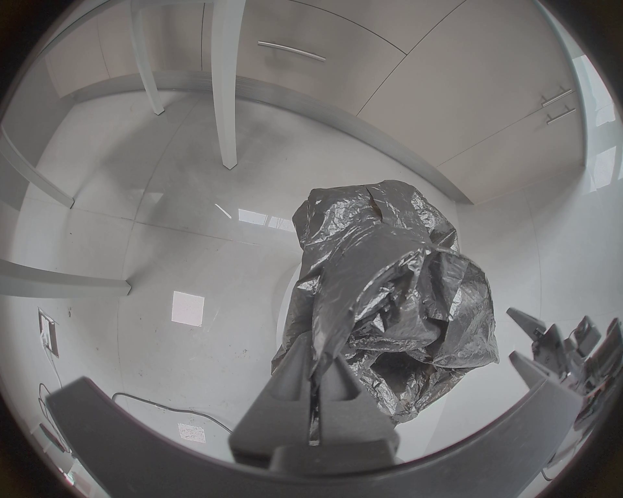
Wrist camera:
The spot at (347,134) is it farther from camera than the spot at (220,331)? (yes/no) yes
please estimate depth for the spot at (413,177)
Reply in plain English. Somewhere near 24.8 inches.
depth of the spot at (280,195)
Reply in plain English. Somewhere near 15.7 inches.
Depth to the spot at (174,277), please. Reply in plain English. Approximately 11.1 inches.
